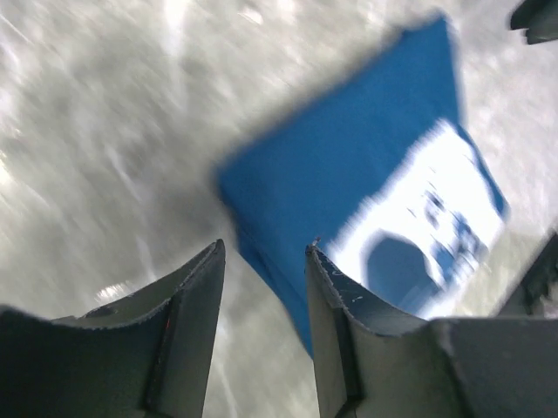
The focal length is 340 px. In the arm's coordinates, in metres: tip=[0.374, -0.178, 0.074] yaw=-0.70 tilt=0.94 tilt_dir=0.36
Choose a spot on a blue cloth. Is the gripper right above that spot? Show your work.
Blue cloth: pixel (293, 187)
Spot straight below the gripper: (210, 231)
Offset right in the picture: about 0.041 m
Offset up in the picture: about 0.027 m
Picture right, in the arm's axes = (cos(yaw), sin(yaw)) = (cos(-0.70), sin(-0.70)) = (0.765, -0.644)
Picture up, in the arm's axes = (-sin(yaw), cos(yaw)) = (0.644, 0.765)
Move = offset right * picture right + offset up * picture up = 0.041 * (0.765, -0.644) + 0.027 * (0.644, 0.765) = (0.049, -0.006) m
Target = tip + move = (0.374, -0.178) + (0.049, -0.006) = (0.423, -0.184) m
Length of the move = sqrt(0.049^2 + (-0.006)^2) = 0.049 m
Lined up (within 0.02 m)? 0.049 >= 0.02, so no
